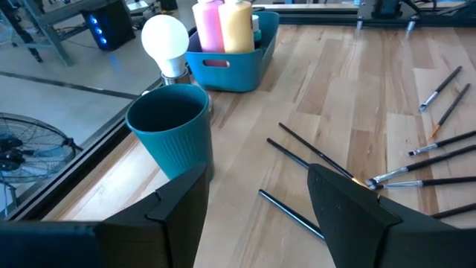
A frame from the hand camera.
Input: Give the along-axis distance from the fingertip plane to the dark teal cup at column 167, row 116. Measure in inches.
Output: 6.7 in
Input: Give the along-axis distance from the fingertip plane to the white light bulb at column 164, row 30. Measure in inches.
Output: 8.7 in
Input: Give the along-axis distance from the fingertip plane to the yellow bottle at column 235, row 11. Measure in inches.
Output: 11.4 in
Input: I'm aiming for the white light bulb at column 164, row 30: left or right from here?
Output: left
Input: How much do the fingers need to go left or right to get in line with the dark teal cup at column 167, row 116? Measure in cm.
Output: 9.3 cm to the left
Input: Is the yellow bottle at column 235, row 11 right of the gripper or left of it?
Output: left
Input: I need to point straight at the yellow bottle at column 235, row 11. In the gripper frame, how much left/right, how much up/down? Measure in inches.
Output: 0.7 in to the left and 4.2 in up
